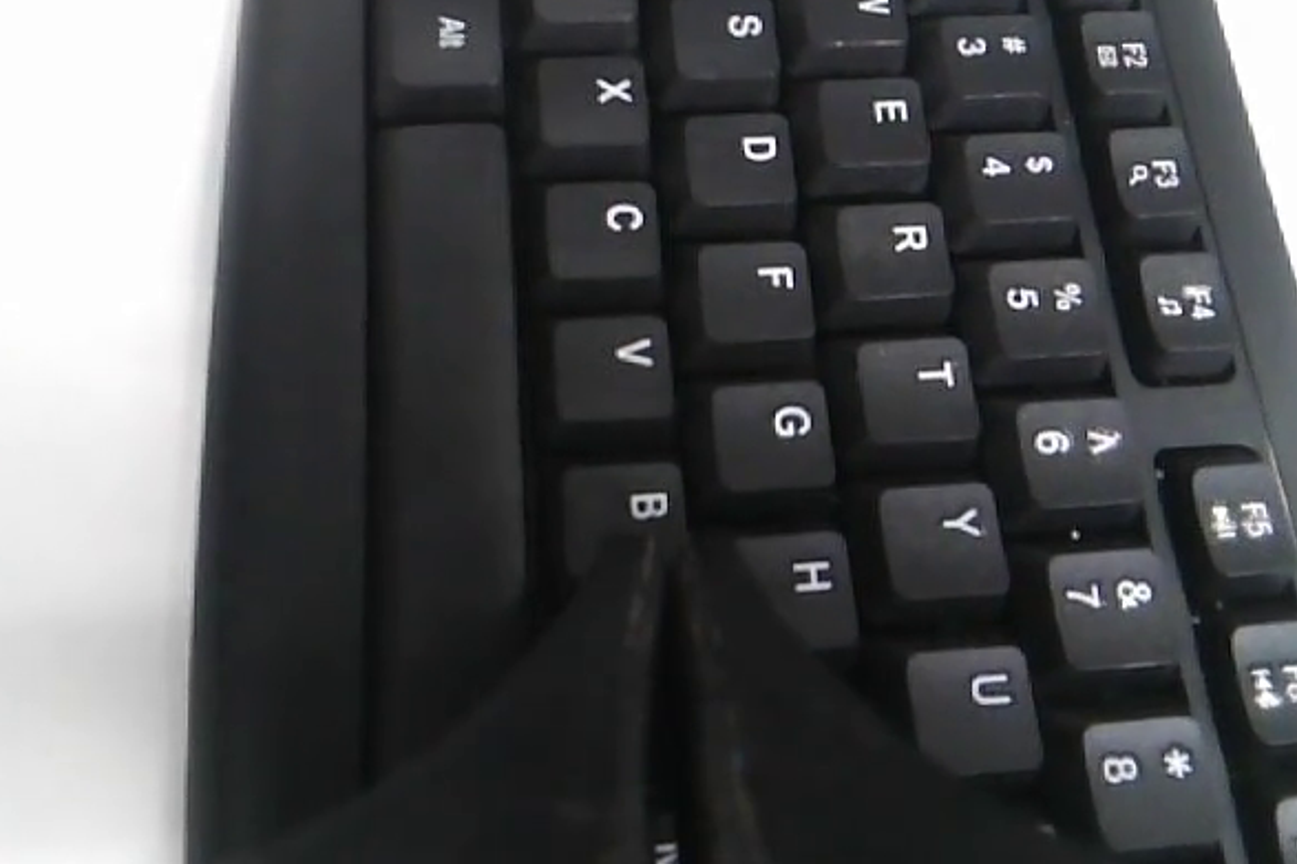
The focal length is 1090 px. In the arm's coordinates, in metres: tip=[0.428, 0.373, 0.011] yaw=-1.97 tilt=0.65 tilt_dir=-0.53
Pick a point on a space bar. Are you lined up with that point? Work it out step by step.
Space bar: pixel (447, 454)
Where the gripper would land, going straight down: (665, 670)
Error right in the image ≈ -0.025 m
Error up in the image ≈ 0.024 m
Image right, in the arm's axes = (cos(yaw), sin(yaw)) = (cos(-1.97), sin(-1.97)) = (-0.389, -0.921)
Image up, in the arm's axes = (-sin(yaw), cos(yaw)) = (0.921, -0.389)
Move = error right × image right + error up × image up = -0.025 × (-0.389, -0.921) + 0.024 × (0.921, -0.389) = (0.032, 0.014) m
New position = tip + move = (0.428, 0.373) + (0.032, 0.014) = (0.460, 0.387) m
Distance to move = √(0.032² + 0.014²) = 0.035 m
Lined up (within 0.02 m)? 0.035 ≥ 0.02, so no
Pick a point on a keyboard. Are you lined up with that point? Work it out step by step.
Keyboard: pixel (796, 230)
Where the gripper would land, going straight down: (665, 670)
Error right in the image ≈ 0.018 m
Error up in the image ≈ 0.057 m
Image right, in the arm's axes = (cos(yaw), sin(yaw)) = (cos(-1.97), sin(-1.97)) = (-0.389, -0.921)
Image up, in the arm's axes = (-sin(yaw), cos(yaw)) = (0.921, -0.389)
Move = error right × image right + error up × image up = 0.018 × (-0.389, -0.921) + 0.057 × (0.921, -0.389) = (0.045, -0.039) m
New position = tip + move = (0.428, 0.373) + (0.045, -0.039) = (0.473, 0.334) m
Distance to move = √(0.045² + (-0.039)²) = 0.060 m
Lined up (within 0.02 m)? 0.060 ≥ 0.02, so no
